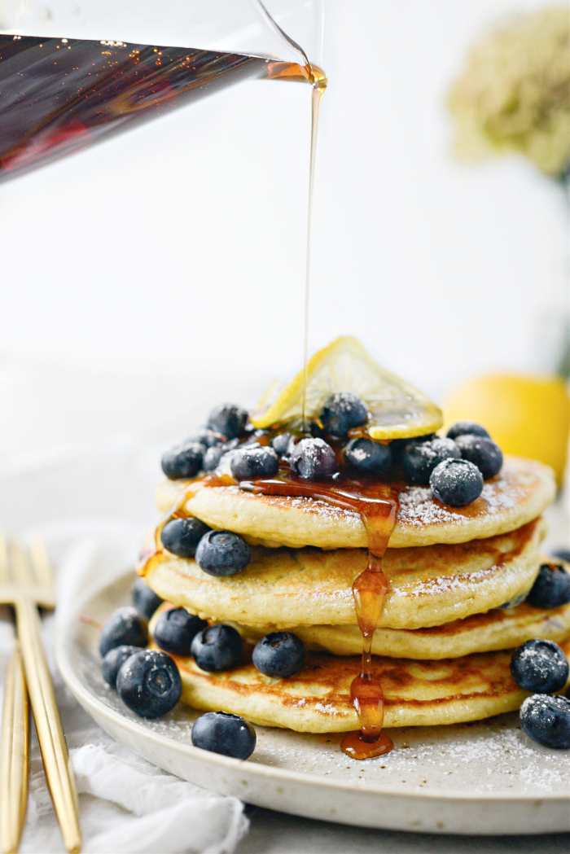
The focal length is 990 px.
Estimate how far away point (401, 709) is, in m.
0.226
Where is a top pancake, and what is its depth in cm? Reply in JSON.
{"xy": [348, 525], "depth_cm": 23.0}
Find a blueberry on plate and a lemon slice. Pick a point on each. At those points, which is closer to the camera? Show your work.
Blueberry on plate: pixel (150, 683), depth ≈ 23.2 cm
Lemon slice: pixel (359, 380), depth ≈ 26.7 cm
Comparison: 23.2 < 26.7
Closer to the camera: blueberry on plate
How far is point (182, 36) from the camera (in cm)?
21.9
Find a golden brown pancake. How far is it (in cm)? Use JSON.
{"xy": [338, 571], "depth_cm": 23.7}
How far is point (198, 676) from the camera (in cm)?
24.2
